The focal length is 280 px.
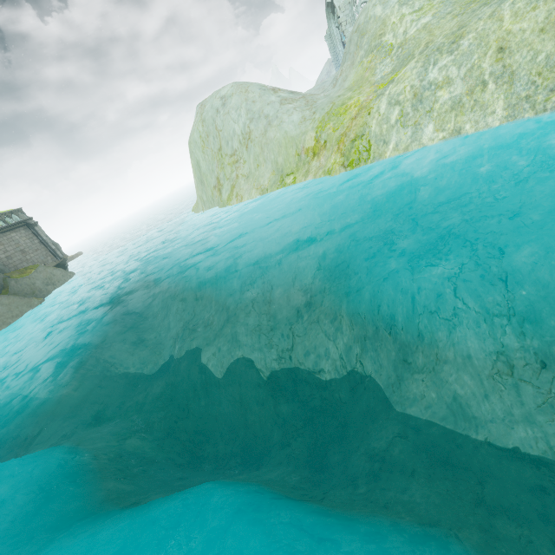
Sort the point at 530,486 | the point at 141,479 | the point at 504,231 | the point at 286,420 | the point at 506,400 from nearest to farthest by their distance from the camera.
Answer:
the point at 530,486 → the point at 506,400 → the point at 504,231 → the point at 141,479 → the point at 286,420

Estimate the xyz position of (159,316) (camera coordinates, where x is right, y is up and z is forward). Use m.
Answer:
(-11.19, -3.76, 26.42)

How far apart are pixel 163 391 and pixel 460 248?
1758 centimetres

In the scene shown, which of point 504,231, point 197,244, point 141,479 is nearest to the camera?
point 504,231

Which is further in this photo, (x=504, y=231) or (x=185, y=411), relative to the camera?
(x=185, y=411)

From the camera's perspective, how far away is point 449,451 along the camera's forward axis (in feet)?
25.9

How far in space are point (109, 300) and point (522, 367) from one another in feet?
118

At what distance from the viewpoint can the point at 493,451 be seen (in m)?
7.21

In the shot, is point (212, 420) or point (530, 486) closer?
point (530, 486)

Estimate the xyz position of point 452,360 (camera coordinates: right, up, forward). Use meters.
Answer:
(5.30, -2.51, 8.42)

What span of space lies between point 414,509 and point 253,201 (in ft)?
60.1

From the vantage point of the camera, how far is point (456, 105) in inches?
433

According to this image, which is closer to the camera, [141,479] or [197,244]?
[141,479]

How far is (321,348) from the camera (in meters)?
13.2

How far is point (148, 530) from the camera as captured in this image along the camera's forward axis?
5.48m

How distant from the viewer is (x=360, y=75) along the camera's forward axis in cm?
1692

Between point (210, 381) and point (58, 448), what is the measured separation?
707 centimetres

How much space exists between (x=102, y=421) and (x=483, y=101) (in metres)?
25.3

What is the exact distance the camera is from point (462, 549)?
4805 millimetres

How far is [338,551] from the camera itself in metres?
4.28

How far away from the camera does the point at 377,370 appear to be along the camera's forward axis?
35.8 ft

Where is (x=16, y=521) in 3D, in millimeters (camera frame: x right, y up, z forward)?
(-7667, -7182, 8164)

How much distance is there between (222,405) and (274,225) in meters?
11.3
